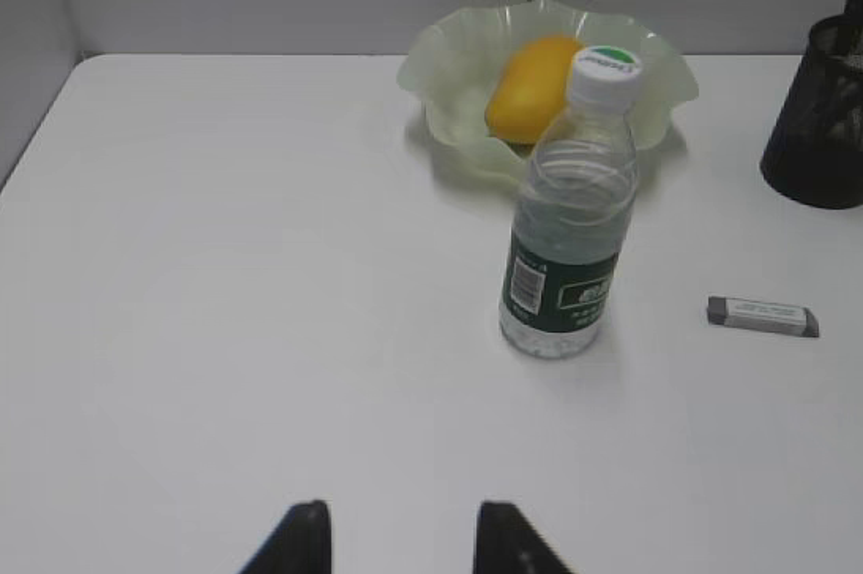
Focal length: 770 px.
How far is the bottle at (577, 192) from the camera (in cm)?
41.2
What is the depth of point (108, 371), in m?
0.452
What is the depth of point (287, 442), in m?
0.417
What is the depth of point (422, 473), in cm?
40.3
